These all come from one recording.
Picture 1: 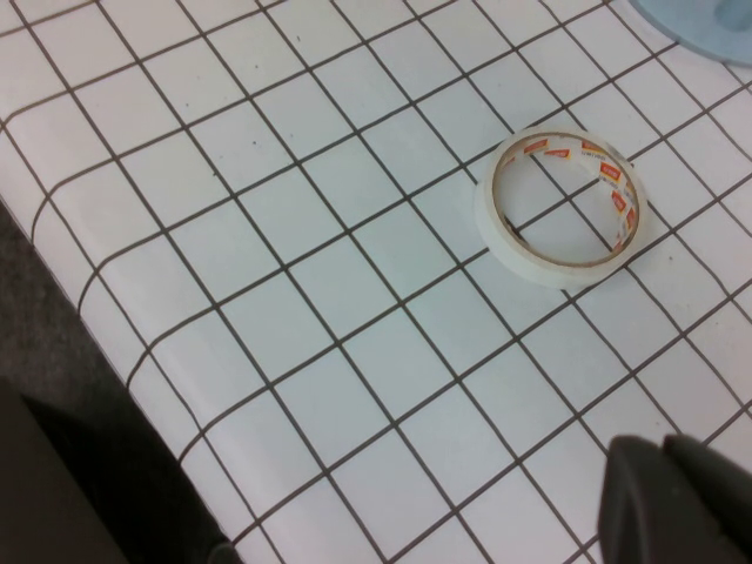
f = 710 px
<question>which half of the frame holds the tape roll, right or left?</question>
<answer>right</answer>
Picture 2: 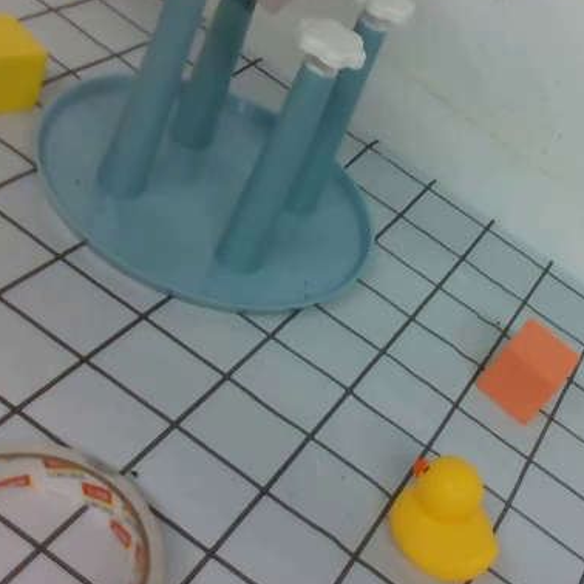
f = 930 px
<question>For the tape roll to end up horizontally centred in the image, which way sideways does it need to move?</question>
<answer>right</answer>
